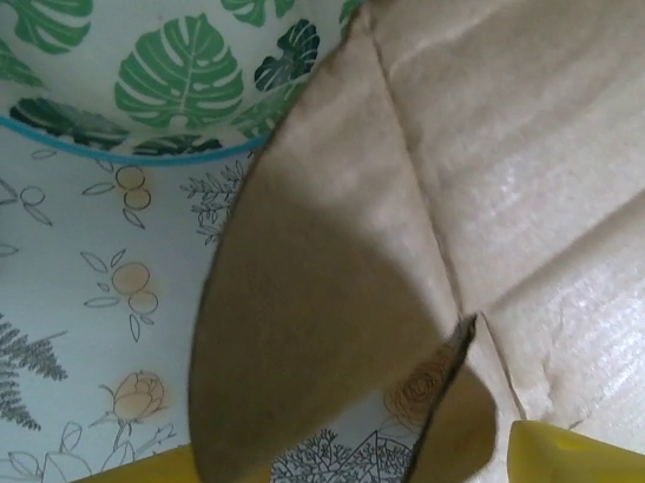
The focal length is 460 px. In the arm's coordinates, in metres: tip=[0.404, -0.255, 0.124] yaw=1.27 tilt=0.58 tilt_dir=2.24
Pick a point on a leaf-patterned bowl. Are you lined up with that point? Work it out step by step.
Leaf-patterned bowl: pixel (169, 78)
Spot straight below the gripper: (301, 366)
Error right in the picture ≈ -0.049 m
Error up in the picture ≈ 0.107 m
Picture right, in the arm's axes = (cos(yaw), sin(yaw)) = (cos(1.27), sin(1.27)) = (0.296, 0.955)
Picture up, in the arm's axes = (-sin(yaw), cos(yaw)) = (-0.955, 0.296)
Move = error right × picture right + error up × picture up = -0.049 × (0.296, 0.955) + 0.107 × (-0.955, 0.296) = (-0.117, -0.015) m
Goal = tip + move = (0.404, -0.255) + (-0.117, -0.015) = (0.287, -0.270) m
Distance to move = √((-0.117)² + (-0.015)²) = 0.118 m
Lined up (within 0.02 m)? 0.118 ≥ 0.02, so no
